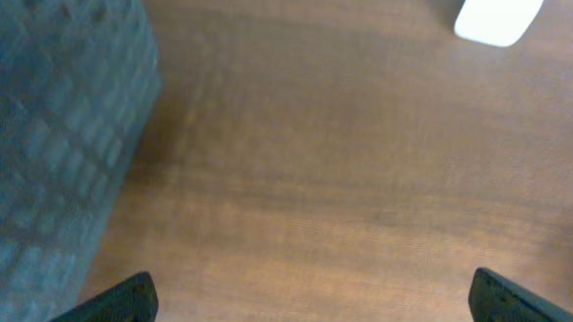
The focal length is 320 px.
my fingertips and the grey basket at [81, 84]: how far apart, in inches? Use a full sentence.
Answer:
The distance separating the grey basket at [81, 84] from the fingertips is 9.5 inches.
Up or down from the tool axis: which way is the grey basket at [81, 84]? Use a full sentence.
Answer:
For pointing at the grey basket at [81, 84], the required vertical shift in gripper coordinates is up.
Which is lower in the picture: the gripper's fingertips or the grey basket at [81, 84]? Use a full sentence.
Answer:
In the picture, the gripper's fingertips appear lower than the grey basket at [81, 84].
